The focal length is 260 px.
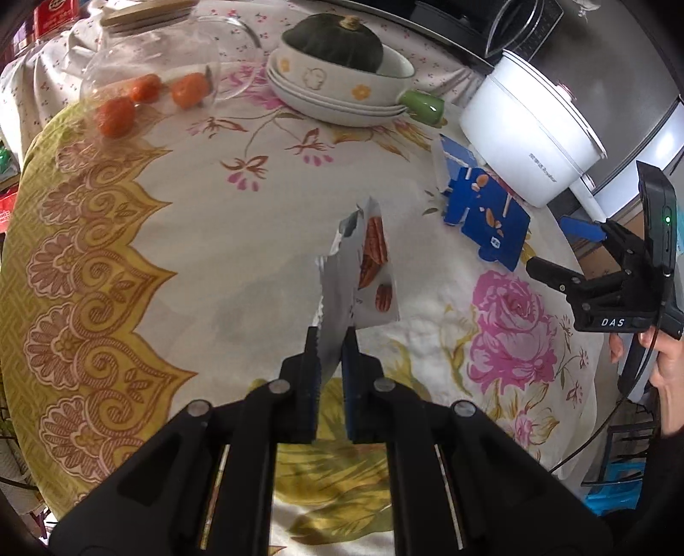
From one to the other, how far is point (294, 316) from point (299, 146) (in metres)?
0.15

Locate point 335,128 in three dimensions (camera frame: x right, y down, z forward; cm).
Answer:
(0.5, -14.7, 24.5)

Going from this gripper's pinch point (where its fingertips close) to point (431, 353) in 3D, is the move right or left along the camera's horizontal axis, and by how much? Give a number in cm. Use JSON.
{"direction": "right", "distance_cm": 7.1}

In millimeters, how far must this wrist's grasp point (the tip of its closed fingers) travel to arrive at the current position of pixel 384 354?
48

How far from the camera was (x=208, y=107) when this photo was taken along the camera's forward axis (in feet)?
0.68

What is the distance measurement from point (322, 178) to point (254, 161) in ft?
0.19

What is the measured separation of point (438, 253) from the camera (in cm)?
21.0

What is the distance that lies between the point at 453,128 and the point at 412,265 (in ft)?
1.00

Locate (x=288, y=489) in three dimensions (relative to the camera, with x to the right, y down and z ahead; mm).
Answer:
(-23, 120, 104)

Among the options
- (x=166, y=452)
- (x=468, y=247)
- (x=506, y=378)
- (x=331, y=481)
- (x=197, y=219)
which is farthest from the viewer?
(x=468, y=247)

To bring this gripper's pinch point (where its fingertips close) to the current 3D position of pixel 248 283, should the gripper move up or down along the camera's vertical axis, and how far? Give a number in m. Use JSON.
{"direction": "up", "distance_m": 0.026}

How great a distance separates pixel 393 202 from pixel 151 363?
0.22 meters

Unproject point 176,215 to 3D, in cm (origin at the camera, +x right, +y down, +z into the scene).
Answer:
(-10.3, -3.6, 15.3)

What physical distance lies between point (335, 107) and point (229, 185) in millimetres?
123

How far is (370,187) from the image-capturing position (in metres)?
0.22

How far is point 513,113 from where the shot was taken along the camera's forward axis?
9.36 inches

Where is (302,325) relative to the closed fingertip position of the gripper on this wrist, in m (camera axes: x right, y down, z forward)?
(-0.016, -0.002, 0.020)

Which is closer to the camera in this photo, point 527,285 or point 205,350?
point 205,350

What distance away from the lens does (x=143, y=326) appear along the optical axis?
0.12 metres

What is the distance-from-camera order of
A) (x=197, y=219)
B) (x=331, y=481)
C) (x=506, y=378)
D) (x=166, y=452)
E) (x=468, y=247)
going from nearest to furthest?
(x=166, y=452)
(x=331, y=481)
(x=197, y=219)
(x=506, y=378)
(x=468, y=247)

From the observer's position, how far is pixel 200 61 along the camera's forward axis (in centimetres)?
22.9

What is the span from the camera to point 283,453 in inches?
4.47

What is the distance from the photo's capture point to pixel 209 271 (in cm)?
14.6

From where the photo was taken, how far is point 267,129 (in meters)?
0.21

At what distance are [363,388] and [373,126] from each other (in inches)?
11.01

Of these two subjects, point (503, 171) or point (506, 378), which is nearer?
point (506, 378)

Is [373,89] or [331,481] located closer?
[331,481]
